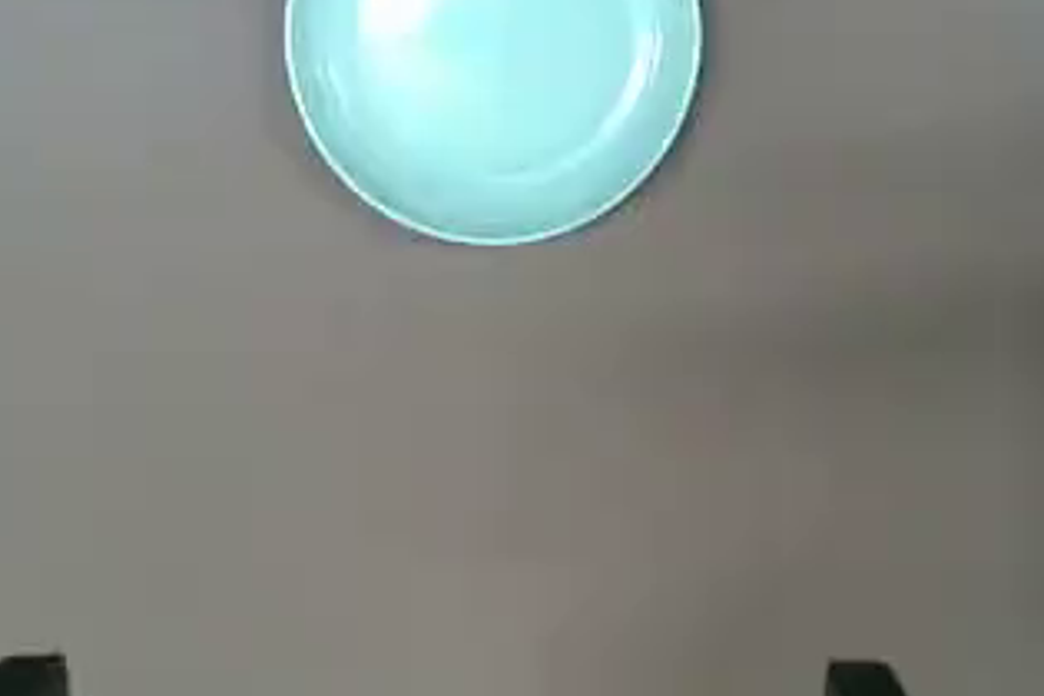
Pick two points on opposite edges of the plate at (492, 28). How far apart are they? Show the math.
True size ≈ 20.0 cm
Edges: (286, 34), (700, 34)
Apparent size = 700 - 286 = 414 px
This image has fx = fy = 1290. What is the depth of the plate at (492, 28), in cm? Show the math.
Depth = focal length · true size / apparent size = 1290 · 20.0 / 414 = 62.3 cm
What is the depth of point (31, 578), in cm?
69.2
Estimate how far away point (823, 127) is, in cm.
64.9
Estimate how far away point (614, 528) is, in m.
0.686
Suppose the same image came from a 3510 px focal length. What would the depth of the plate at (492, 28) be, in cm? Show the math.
Depth = focal length · true size / apparent size = 3510 · 20.0 / 414 = 169.6 cm
